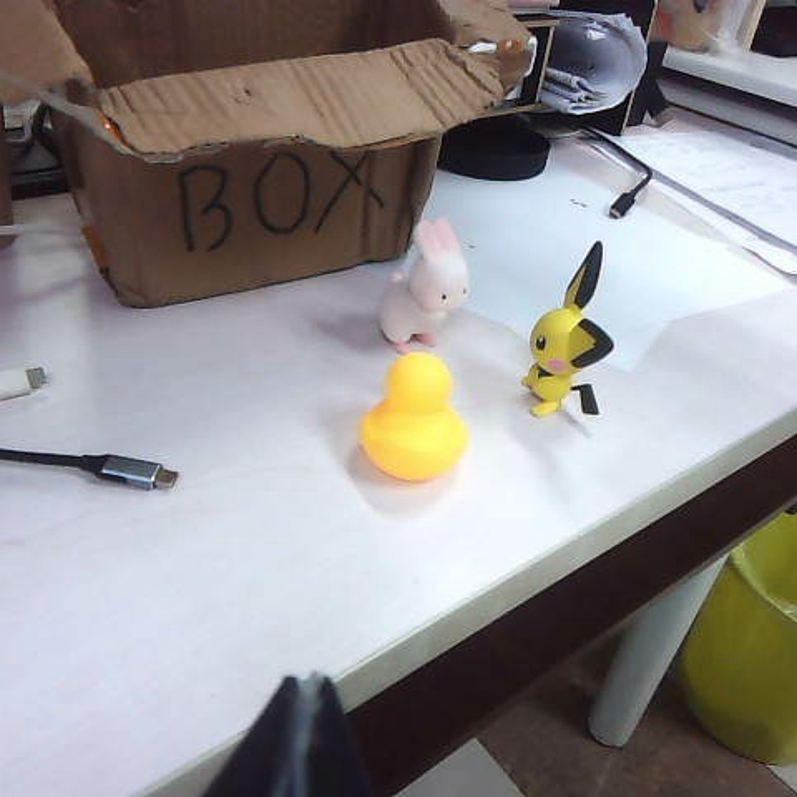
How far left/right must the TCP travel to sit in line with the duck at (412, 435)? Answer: Right 1.9 cm.
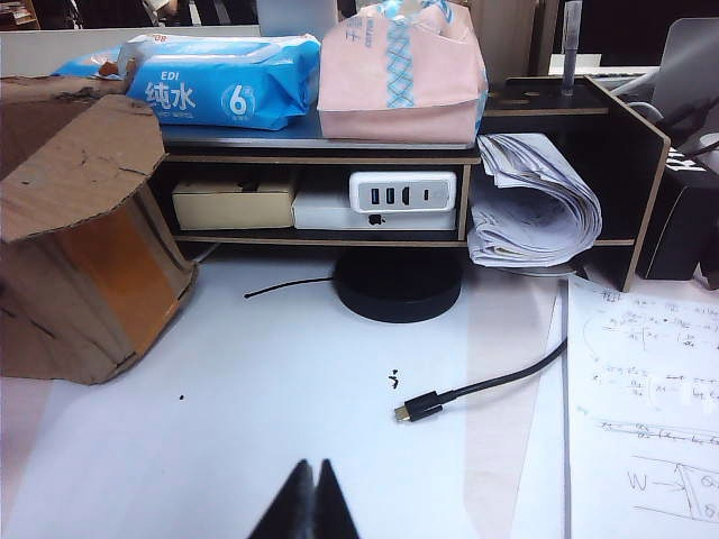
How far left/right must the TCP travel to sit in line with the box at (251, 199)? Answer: Left 8.7 cm.
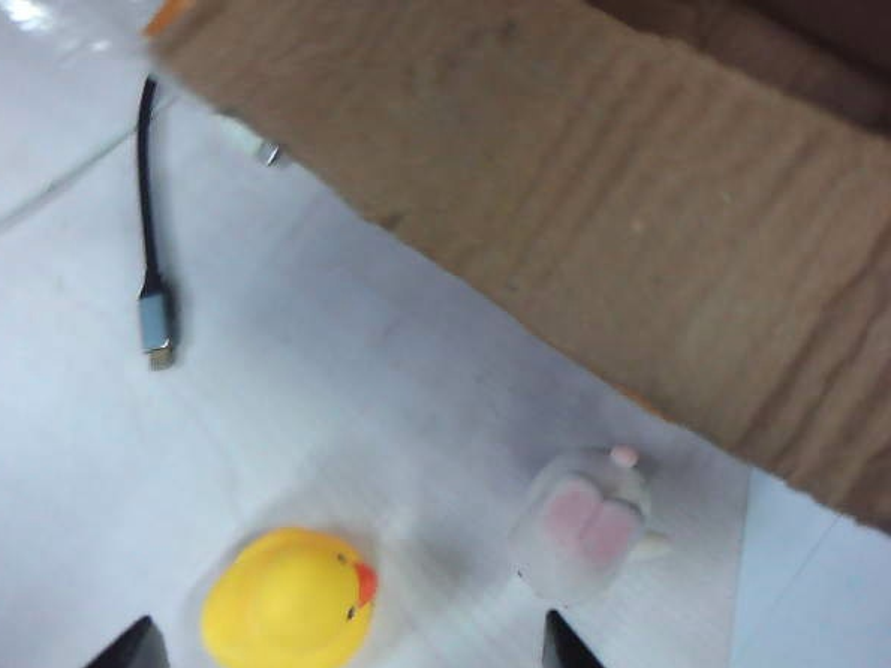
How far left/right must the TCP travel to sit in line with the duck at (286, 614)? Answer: Left 2.8 cm.
